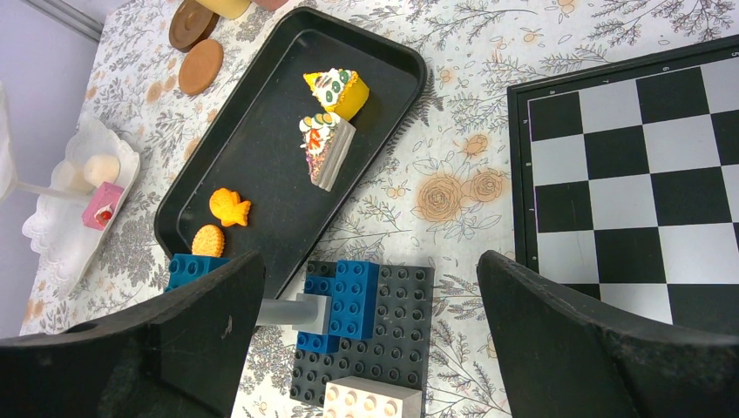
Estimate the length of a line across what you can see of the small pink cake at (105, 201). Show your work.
Actual size ~ 7.2 cm
Edge pixels: (90, 227), (115, 184)
Apparent size = sqrt((115 - 90)**2 + (227 - 184)**2) = 50 px
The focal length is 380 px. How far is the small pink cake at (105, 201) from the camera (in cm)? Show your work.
Distance = focal length * actual size / apparent size = 380 * 7.2 / 50 = 54.7 cm
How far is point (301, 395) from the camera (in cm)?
33.8
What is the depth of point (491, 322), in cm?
13.4
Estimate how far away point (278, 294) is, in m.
0.369
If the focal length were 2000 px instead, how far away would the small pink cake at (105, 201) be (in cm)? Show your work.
Distance = focal length * actual size / apparent size = 2000 * 7.2 / 50 = 288.0 cm
